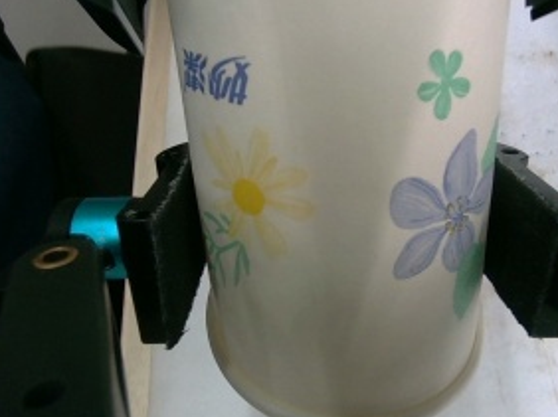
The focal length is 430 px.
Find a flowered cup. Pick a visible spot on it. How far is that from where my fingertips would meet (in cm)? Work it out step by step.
Where the fingertips would meet: at (336, 218), depth ≈ 11.2 cm
Flowered cup: at (339, 50), depth ≈ 6.2 cm
Forward = object depth - fingertip depth = 6.2 - 11.2 = -5.0 cm
Right of the fingertips ≈ -0.3 cm
Down from the fingertips ≈ -2.7 cm
Distance = √(forward² + right² + down²) = √((-5.0)² + (-0.3)² + (-2.7)²) = 5.7 cm
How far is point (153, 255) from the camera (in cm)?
7.9
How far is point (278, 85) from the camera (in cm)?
6.5
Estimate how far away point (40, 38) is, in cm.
100.0
